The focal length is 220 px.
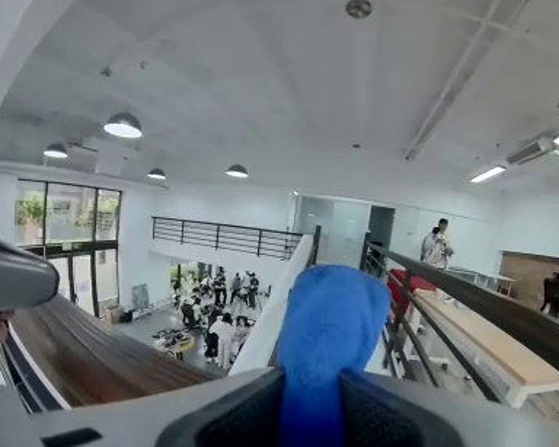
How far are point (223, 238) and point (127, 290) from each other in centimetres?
421.9

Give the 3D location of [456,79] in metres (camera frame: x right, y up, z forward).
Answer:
(2.204, 2.022, 2.134)

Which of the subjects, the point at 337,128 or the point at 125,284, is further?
the point at 125,284

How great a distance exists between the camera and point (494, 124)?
101.00 inches

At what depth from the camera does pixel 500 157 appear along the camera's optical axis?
10.854 ft

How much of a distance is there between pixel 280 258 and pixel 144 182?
5344 mm

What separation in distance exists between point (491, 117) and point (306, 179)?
4.575m

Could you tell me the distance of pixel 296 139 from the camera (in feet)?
20.247

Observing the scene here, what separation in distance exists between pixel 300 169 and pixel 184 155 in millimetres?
4020

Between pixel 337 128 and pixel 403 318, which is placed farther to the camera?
pixel 337 128

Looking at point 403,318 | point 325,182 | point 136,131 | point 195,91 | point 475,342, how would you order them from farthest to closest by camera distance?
1. point 325,182
2. point 195,91
3. point 136,131
4. point 403,318
5. point 475,342

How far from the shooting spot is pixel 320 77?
3.426 meters

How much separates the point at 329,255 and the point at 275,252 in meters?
2.119

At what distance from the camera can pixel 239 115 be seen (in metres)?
5.146

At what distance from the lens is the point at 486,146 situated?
3.215m

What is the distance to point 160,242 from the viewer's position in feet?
26.129

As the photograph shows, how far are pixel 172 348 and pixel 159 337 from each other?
572 millimetres

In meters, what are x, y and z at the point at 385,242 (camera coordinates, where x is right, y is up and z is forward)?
(3.665, -0.592, 7.067)

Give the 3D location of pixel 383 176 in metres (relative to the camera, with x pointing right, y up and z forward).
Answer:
(2.740, 1.319, 5.490)

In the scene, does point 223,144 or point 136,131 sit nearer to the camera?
point 136,131

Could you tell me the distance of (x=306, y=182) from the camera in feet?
20.445

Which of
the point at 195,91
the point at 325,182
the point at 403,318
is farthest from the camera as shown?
the point at 325,182

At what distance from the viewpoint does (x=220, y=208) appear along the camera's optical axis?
288.45 inches
